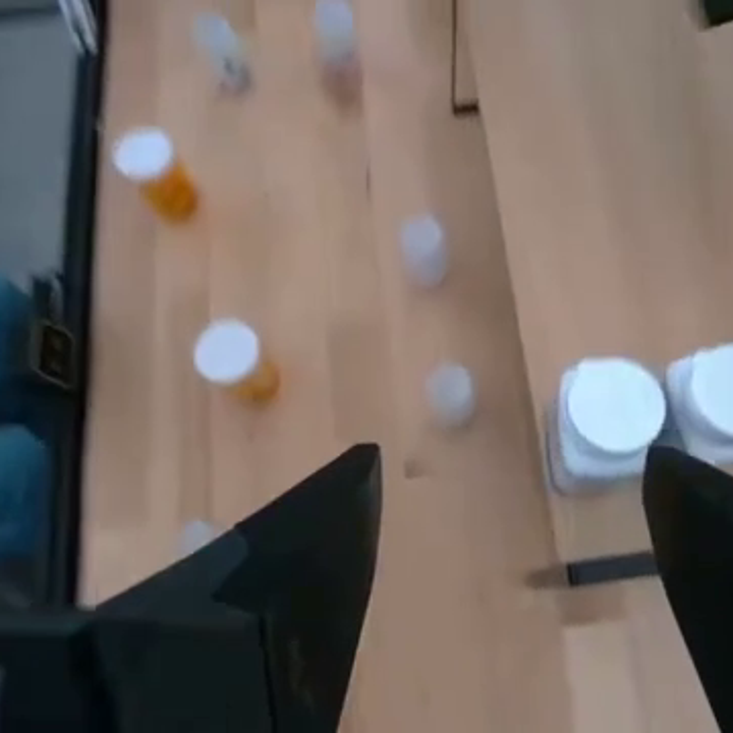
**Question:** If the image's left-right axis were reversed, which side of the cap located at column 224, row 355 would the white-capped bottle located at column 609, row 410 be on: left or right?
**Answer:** left

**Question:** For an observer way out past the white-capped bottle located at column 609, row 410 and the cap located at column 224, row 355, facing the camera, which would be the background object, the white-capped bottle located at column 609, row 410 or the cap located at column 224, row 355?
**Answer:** the white-capped bottle

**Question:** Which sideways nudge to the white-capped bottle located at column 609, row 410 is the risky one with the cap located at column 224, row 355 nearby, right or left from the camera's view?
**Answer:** left

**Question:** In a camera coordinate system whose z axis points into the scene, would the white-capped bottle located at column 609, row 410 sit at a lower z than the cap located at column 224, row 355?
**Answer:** yes

